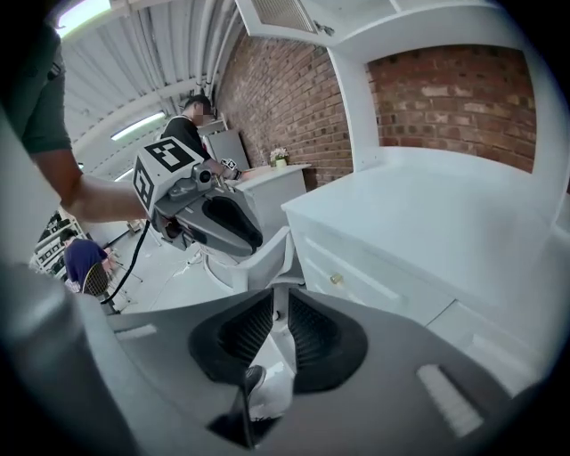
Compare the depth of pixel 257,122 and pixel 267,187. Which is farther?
The farther one is pixel 257,122.
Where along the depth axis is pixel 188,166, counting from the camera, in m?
Depth: 0.154 m.
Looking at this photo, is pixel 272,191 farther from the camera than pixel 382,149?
Yes
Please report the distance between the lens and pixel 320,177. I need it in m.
About 1.191 m from the camera.
